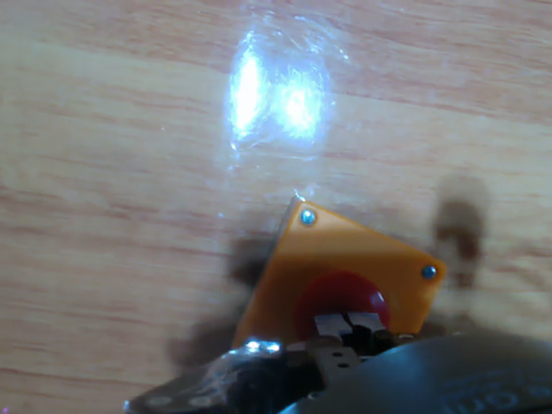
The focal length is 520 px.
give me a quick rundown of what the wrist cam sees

The gripper comes in from the bottom edge, with its jaws over a round red part on an orange, square-cornered object. The surface underneath is light wood grain, with a bright double glare spot near the top and some soft dark shadows around the object.

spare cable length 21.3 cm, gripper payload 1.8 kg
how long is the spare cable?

21.3 cm

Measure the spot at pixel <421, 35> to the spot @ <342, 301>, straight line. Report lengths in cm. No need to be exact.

roughly 17 centimeters

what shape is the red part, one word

Round

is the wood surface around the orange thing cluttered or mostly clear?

Mostly clear

